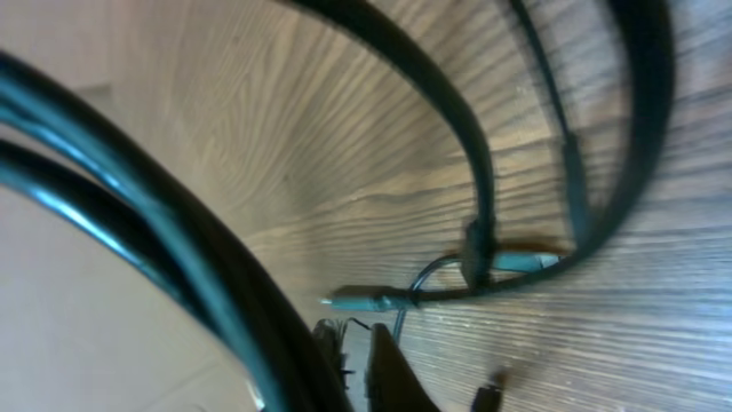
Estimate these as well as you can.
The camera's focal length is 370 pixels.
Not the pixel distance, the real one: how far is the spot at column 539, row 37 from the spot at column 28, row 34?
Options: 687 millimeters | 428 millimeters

687 millimeters

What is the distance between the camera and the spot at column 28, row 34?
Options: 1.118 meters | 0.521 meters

0.521 meters

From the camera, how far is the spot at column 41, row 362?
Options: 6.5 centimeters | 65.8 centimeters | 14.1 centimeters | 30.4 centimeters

65.8 centimeters

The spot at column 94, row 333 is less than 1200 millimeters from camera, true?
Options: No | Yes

Yes

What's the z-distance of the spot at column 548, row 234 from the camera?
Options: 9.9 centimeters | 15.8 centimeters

15.8 centimeters

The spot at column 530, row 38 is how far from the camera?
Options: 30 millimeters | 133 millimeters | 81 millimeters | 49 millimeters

133 millimeters

